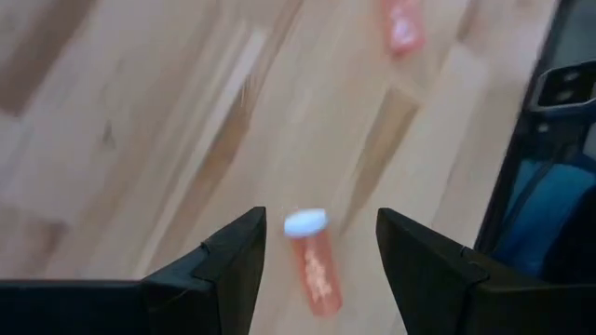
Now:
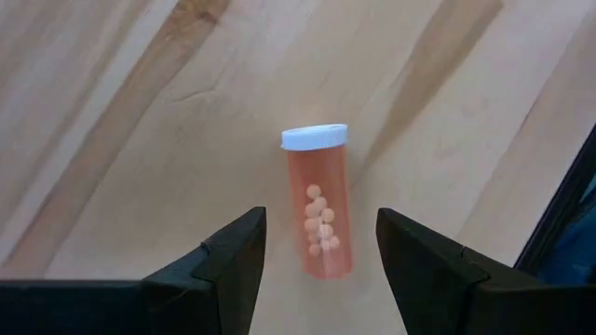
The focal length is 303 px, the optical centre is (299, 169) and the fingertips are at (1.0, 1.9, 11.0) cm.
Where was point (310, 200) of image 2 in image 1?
[307, 262]
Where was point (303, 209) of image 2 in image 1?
[304, 269]
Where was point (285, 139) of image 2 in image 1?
[286, 225]
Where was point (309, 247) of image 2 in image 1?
[312, 295]
